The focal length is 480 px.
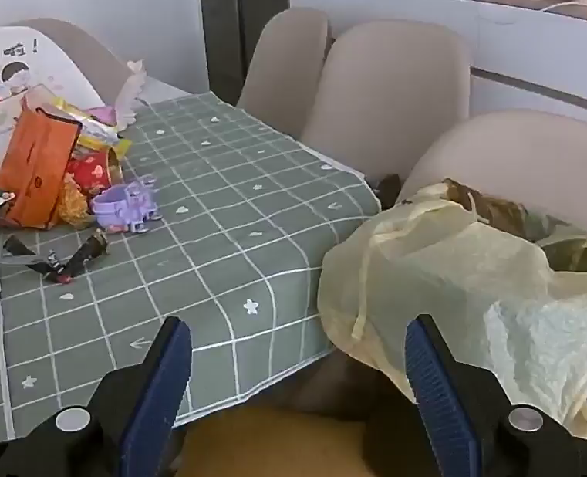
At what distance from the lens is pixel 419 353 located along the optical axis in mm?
110

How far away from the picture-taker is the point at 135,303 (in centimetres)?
41.1

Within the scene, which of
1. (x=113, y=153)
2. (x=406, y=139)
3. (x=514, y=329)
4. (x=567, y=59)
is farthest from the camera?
(x=406, y=139)

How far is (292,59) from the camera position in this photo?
1.385m

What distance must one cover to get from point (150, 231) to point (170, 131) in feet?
1.085

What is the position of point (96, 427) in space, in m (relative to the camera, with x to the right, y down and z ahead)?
(-0.036, 0.035, 0.077)

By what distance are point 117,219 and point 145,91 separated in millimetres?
660

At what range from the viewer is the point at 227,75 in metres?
2.250

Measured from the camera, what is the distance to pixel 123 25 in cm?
214.5

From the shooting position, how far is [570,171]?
432 mm

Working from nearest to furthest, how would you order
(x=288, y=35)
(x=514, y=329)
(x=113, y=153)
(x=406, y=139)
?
(x=514, y=329), (x=113, y=153), (x=406, y=139), (x=288, y=35)

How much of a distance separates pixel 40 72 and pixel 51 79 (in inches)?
1.04

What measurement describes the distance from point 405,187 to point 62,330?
0.392 meters

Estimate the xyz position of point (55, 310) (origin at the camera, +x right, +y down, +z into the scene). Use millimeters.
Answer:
(-220, 69, 402)

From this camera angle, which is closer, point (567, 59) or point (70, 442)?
point (70, 442)

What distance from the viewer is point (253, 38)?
1970 mm

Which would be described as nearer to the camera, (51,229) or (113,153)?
(51,229)

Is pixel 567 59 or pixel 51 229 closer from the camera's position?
pixel 51 229

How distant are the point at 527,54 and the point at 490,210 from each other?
72.4 centimetres

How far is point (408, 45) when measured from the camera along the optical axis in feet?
3.477

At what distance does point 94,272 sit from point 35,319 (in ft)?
0.269

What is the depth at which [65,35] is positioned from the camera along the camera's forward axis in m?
0.944

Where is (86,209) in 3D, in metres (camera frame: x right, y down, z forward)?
(-0.234, -0.030, 0.504)
